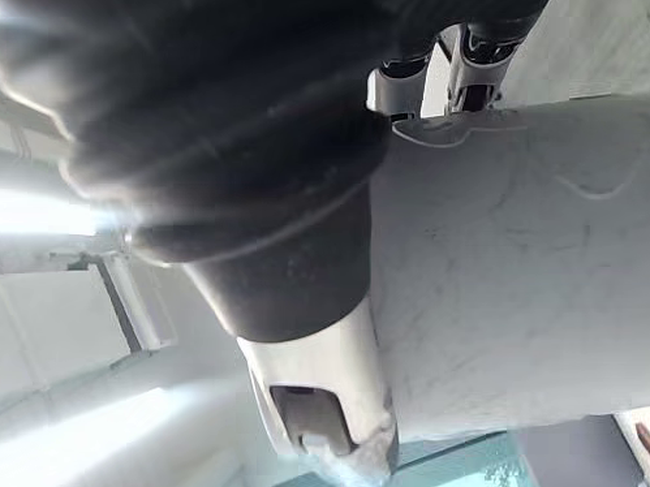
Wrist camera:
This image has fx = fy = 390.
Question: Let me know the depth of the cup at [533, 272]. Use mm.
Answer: 86 mm

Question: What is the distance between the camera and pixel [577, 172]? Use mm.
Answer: 90 mm

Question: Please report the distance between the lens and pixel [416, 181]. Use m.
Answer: 0.089 m

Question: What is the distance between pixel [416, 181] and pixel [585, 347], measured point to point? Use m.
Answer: 0.051 m

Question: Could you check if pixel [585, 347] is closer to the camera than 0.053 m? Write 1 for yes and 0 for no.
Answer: 0

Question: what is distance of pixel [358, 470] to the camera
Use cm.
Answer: 9.0 cm

